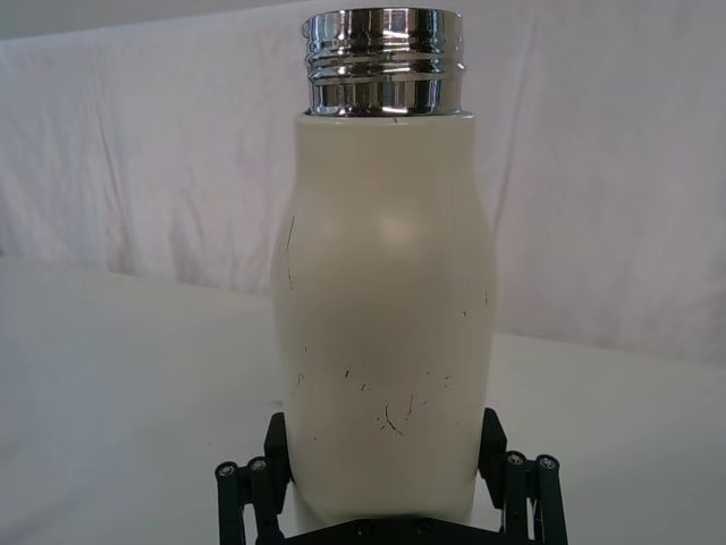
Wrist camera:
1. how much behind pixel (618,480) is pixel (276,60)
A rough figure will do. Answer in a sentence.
Pixel (276,60) sits 218 millimeters further back.
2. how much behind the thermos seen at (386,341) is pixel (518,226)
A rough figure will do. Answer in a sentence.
Pixel (518,226) sits 317 millimeters further back.
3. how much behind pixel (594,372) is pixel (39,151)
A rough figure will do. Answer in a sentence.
Pixel (39,151) sits 302 millimeters further back.
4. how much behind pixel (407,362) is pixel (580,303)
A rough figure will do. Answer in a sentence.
Pixel (580,303) sits 321 millimeters further back.
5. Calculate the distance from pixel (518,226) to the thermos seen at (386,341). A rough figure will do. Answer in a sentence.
I'd say 355 millimeters.
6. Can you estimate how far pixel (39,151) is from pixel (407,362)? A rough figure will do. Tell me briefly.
~767 millimeters
